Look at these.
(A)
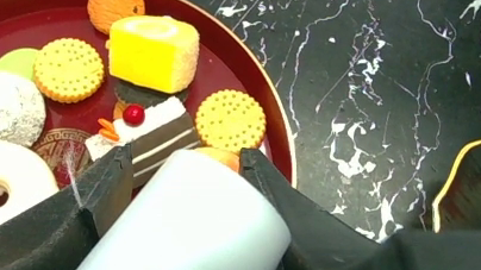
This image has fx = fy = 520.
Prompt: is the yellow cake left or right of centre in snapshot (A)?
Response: Left

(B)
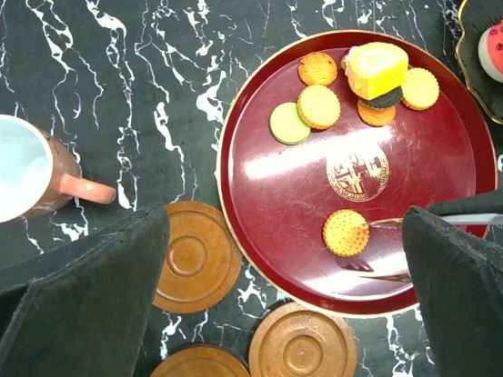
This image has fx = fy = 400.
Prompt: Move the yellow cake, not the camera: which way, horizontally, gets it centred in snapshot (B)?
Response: Left

